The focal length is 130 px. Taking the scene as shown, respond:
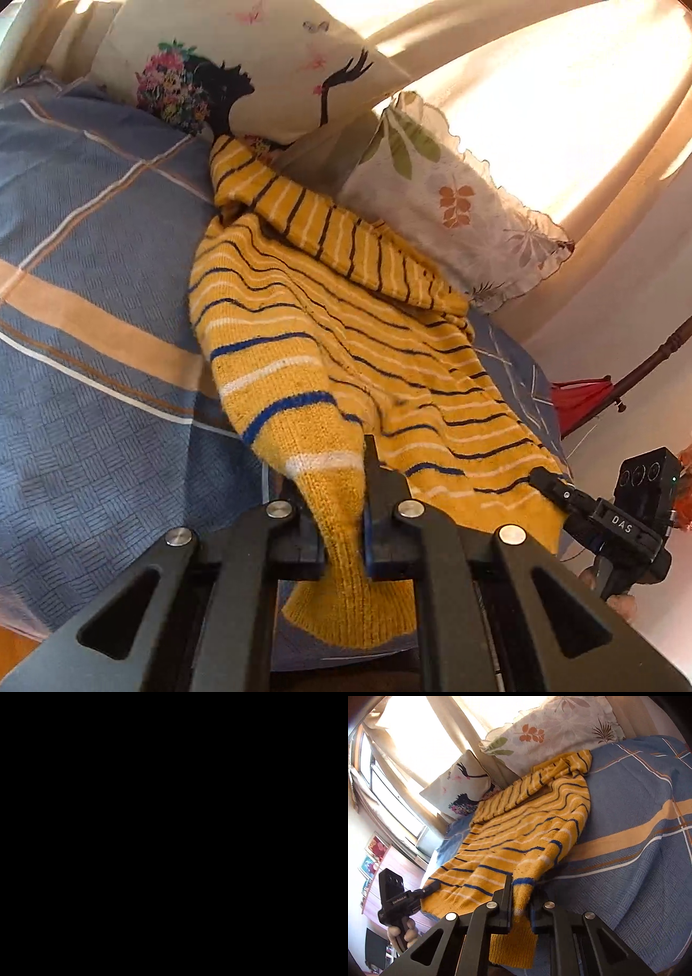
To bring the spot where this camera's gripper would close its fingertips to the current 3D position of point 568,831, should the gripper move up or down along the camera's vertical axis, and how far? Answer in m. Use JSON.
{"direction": "up", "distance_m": 0.049}

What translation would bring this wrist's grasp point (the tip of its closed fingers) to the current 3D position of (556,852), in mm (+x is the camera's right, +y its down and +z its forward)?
(34, -28, -14)

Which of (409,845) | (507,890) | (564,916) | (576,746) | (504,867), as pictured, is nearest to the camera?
(564,916)

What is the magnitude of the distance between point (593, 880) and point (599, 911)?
0.116ft

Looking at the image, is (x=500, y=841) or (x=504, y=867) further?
(x=500, y=841)

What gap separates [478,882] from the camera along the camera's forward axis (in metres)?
0.192

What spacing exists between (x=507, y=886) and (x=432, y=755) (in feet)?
2.479

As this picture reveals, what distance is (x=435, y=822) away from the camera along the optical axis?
742mm

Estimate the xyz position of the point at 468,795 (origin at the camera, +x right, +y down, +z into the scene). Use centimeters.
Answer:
(-20.2, -19.8, 49.5)

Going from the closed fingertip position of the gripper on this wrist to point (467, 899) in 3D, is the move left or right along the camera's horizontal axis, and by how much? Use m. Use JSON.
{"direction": "left", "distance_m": 0.077}

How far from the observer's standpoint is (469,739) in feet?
1.288

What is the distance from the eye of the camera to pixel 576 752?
0.305 meters

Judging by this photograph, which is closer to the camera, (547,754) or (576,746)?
(576,746)

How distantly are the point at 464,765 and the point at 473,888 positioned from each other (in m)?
0.435

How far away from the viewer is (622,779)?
16.2cm

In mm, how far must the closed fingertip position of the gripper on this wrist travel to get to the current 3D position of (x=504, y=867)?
72

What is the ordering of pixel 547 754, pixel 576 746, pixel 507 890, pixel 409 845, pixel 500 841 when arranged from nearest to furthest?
pixel 507 890 < pixel 500 841 < pixel 576 746 < pixel 547 754 < pixel 409 845

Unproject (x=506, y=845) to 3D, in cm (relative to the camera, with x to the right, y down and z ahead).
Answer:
(-2.1, 0.4, 22.8)

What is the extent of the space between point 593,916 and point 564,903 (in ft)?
0.218

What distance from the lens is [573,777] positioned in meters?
0.227

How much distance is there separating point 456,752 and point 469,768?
171 millimetres

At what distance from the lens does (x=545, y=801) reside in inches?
10.20

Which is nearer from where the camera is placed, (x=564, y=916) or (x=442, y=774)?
(x=564, y=916)

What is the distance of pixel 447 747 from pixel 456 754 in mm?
78

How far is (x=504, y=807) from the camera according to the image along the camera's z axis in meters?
0.351

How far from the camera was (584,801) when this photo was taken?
0.179 meters

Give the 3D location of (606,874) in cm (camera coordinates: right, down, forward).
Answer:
(9.2, 3.2, 11.3)
